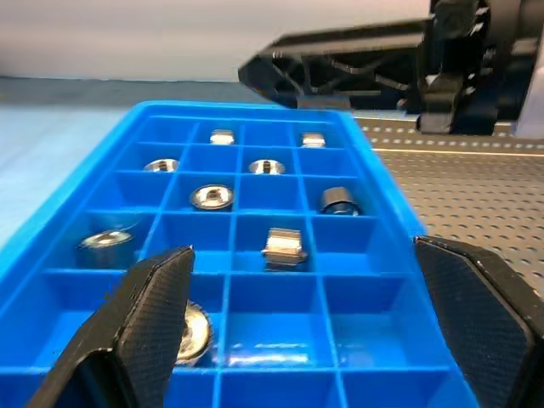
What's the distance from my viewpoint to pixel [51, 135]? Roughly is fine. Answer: 0.48 metres
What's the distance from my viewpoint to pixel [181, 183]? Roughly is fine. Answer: 0.28 metres
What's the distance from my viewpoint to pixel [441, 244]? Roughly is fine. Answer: 0.09 metres
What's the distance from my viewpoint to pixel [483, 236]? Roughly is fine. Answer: 0.35 metres
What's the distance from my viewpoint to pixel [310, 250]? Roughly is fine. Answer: 0.23 metres
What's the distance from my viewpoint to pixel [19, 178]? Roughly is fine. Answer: 0.39 metres
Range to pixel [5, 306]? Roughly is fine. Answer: 0.16 metres
